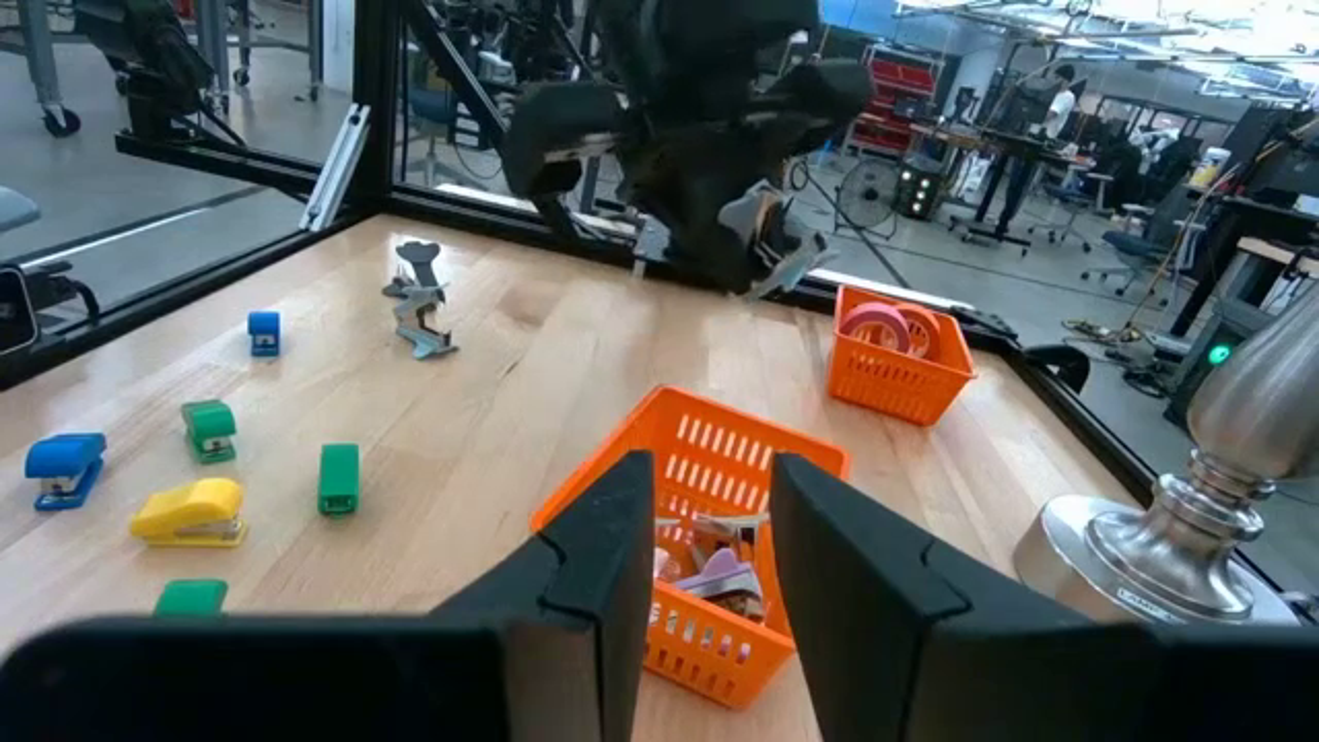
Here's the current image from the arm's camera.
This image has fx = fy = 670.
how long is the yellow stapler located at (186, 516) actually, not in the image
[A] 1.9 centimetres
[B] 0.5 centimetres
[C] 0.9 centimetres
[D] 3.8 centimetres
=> [D]
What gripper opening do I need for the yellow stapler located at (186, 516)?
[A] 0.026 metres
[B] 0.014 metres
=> [A]
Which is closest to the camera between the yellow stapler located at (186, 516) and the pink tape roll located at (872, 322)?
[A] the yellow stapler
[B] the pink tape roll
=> [A]
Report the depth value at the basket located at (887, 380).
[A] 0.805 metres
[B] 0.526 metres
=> [B]
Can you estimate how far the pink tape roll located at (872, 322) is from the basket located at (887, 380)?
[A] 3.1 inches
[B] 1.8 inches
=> [A]
